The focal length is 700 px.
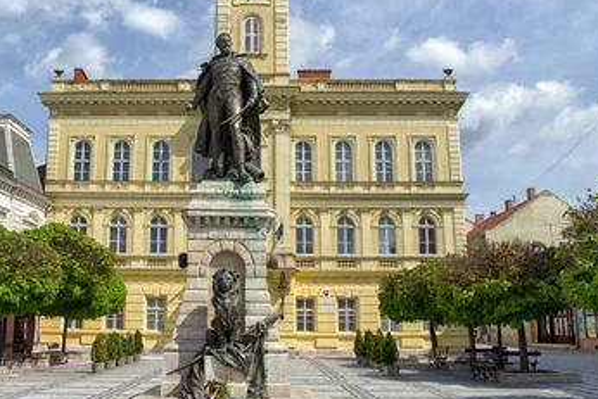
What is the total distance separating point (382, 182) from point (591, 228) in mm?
22026

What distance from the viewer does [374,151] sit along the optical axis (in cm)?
3732

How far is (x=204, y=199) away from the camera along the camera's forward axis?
1082cm

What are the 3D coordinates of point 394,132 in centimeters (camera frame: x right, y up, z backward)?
(502, 360, -3747)

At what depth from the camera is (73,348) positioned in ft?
111

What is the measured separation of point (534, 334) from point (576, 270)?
40023 mm

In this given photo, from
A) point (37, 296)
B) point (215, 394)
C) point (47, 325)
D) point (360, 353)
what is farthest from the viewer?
point (47, 325)

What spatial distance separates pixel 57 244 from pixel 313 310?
15.0 metres

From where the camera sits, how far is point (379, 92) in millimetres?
37144

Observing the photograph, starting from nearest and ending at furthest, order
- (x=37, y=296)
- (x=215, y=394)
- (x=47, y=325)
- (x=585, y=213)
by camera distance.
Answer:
1. (x=215, y=394)
2. (x=585, y=213)
3. (x=37, y=296)
4. (x=47, y=325)

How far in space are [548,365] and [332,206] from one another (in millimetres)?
12338

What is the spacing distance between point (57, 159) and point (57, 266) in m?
15.6

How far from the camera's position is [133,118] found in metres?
36.7

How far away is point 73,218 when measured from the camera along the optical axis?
3575 cm

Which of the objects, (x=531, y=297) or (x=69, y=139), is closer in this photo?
(x=531, y=297)

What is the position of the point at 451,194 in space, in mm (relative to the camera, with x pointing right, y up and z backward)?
(7805, 310, -36968)

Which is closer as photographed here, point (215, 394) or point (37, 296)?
point (215, 394)

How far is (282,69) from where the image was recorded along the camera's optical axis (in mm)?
36308

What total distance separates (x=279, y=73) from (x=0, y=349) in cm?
2009

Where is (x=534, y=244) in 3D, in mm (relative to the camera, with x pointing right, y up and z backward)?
(7116, -1333, -22170)

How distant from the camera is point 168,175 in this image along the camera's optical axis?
119 ft

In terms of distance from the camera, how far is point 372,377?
2259 centimetres

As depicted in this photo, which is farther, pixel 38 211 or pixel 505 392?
pixel 38 211
